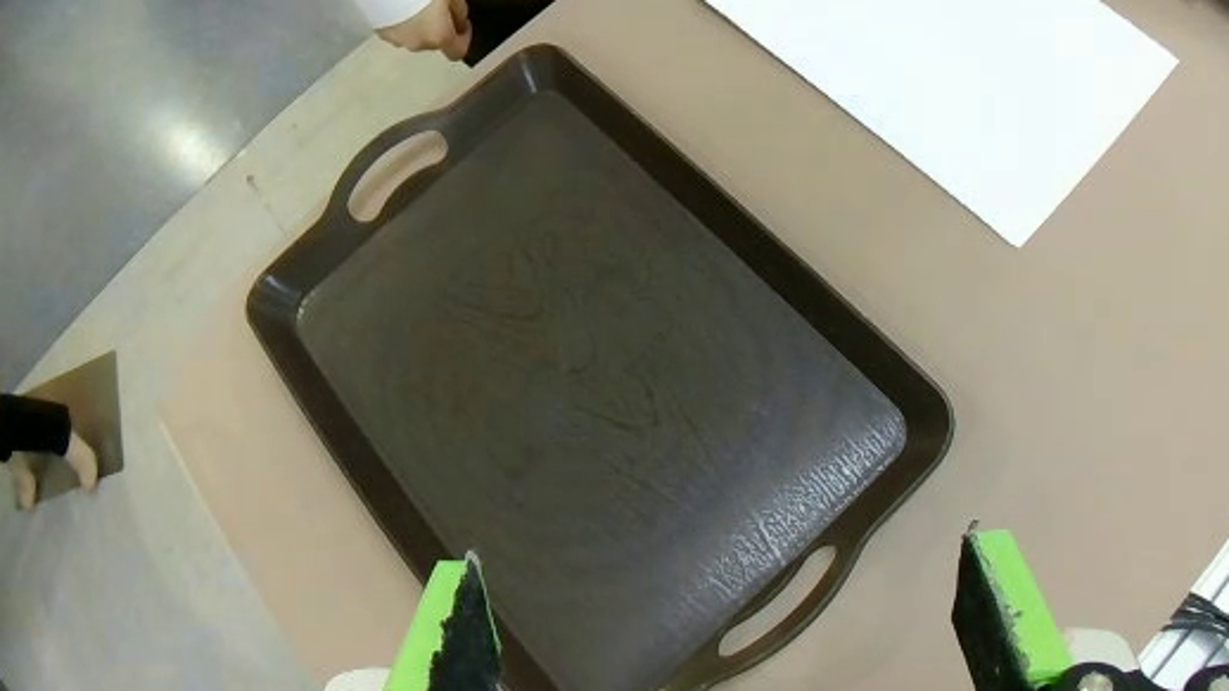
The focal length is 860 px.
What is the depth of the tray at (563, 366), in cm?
51.4
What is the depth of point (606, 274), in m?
0.539
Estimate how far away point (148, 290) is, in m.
1.650
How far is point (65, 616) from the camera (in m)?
1.394
